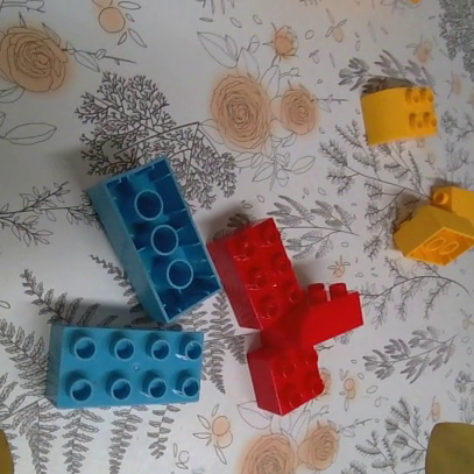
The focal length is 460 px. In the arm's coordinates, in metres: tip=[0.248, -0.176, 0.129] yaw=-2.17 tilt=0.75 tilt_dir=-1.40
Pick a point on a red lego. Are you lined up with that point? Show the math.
Red lego: at (250, 261)
Spot straight below the gripper: (80, 380)
Gap right in the image ≈ 0.083 m
Gap up in the image ≈ 0.048 m
Image right, in the arm's axes = (cos(yaw), sin(yaw)) = (cos(-2.17), sin(-2.17)) = (-0.564, -0.826)
Image up, in the arm's axes = (-sin(yaw), cos(yaw)) = (0.826, -0.564)
Move = gap right · image right + gap up · image up = 0.083 · (-0.564, -0.826) + 0.048 · (0.826, -0.564) = (-0.007, -0.096) m
Goal = tip + move = (0.248, -0.176) + (-0.007, -0.096) = (0.241, -0.272) m
Length of the move = √((-0.007)² + (-0.096)²) = 0.096 m
Lined up (within 0.02 m)? 0.096 ≥ 0.02, so no
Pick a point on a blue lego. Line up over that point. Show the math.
Blue lego: at (140, 204)
Spot straight below the gripper: (80, 380)
Gap right in the image ≈ 0.026 m
Gap up in the image ≈ 0.071 m
Image right, in the arm's axes = (cos(yaw), sin(yaw)) = (cos(-2.17), sin(-2.17)) = (-0.564, -0.826)
Image up, in the arm's axes = (-sin(yaw), cos(yaw)) = (0.826, -0.564)
Move = gap right · image right + gap up · image up = 0.026 · (-0.564, -0.826) + 0.071 · (0.826, -0.564) = (0.044, -0.062) m
Goal = tip + move = (0.248, -0.176) + (0.044, -0.062) = (0.292, -0.238) m
Length of the move = √(0.044² + (-0.062)²) = 0.076 m
Already lined up (within 0.02 m)? 0.076 ≥ 0.02, so no
